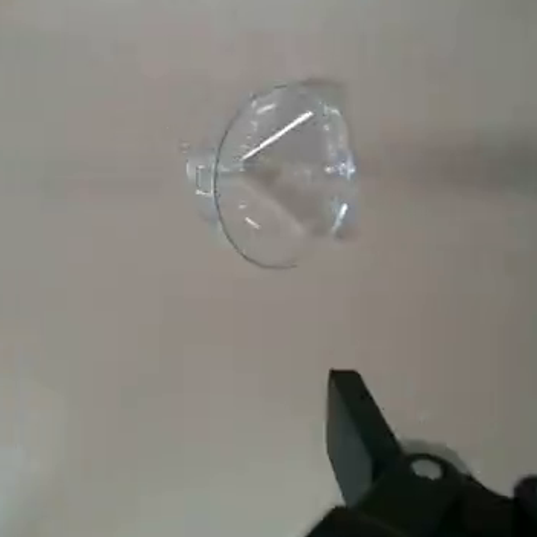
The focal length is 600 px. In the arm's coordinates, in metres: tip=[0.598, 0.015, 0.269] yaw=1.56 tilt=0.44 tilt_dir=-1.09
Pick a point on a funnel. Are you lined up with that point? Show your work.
Funnel: pixel (280, 173)
Where the gripper would land: (341, 137)
Gap right in the picture: about -0.041 m
Gap up in the picture: about -0.030 m
Picture right, in the arm's axes = (cos(yaw), sin(yaw)) = (cos(1.56), sin(1.56)) = (0.011, 1.000)
Picture up, in the arm's axes = (-sin(yaw), cos(yaw)) = (-1.000, 0.011)
Move = gap right * picture right + gap up * picture up = -0.041 * (0.011, 1.000) + (-0.030) * (-1.000, 0.011) = (0.030, -0.041) m
Target = tip + move = (0.598, 0.015) + (0.030, -0.041) = (0.628, -0.026) m
Distance to move = sqrt(0.030^2 + (-0.041)^2) = 0.051 m
Lined up (within 0.02 m)? 0.051 >= 0.02, so no
